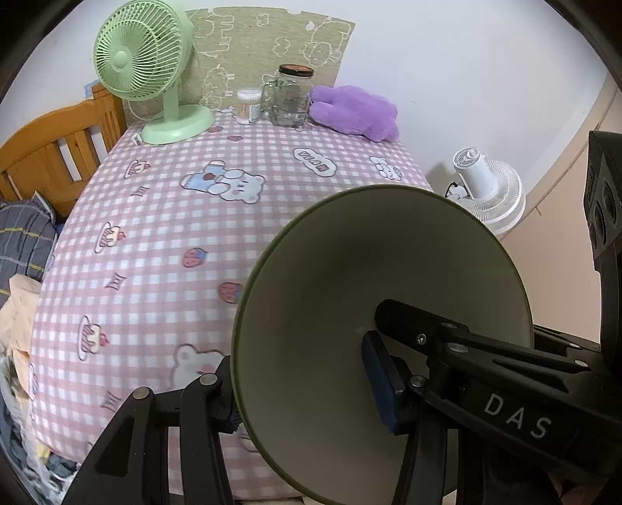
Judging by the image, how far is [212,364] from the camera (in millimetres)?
210

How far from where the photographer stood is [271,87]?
1.237 feet

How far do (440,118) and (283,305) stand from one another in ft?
2.54

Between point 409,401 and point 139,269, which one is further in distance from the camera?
point 139,269

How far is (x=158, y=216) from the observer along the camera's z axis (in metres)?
0.28

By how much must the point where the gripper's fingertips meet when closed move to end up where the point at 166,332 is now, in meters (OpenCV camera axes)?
(-0.155, 0.029, 0.081)

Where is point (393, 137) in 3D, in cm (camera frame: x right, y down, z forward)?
(20.0, -33.6, 50.7)

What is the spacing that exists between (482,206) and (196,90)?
2.806ft

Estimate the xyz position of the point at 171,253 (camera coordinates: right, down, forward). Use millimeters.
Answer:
(-174, -22, 256)

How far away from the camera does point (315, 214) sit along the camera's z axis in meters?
0.08

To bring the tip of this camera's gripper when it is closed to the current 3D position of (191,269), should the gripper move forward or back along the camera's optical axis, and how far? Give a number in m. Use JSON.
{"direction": "forward", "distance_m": 0.122}

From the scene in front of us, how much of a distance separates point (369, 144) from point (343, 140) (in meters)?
0.07

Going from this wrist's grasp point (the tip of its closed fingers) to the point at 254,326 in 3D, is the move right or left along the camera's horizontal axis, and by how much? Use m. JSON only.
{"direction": "left", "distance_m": 0.019}

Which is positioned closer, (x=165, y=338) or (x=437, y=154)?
(x=165, y=338)

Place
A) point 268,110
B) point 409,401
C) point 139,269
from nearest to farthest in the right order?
1. point 409,401
2. point 139,269
3. point 268,110

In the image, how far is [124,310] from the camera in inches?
8.14

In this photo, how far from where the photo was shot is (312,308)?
0.347 ft

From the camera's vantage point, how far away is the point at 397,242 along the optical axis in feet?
0.36

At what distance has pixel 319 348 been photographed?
4.26 inches

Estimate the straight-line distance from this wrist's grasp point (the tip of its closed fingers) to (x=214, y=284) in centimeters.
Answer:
16.5

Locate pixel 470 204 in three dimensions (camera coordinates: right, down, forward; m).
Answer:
(0.494, -0.210, 0.610)

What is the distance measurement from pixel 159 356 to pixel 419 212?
25.6 cm

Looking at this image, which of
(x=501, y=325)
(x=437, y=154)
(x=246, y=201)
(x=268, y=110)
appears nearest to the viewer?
(x=501, y=325)

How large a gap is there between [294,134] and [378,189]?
0.44m

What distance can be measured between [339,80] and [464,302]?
594 mm

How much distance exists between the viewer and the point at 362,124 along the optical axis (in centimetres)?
46.7

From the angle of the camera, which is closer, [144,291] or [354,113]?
[144,291]
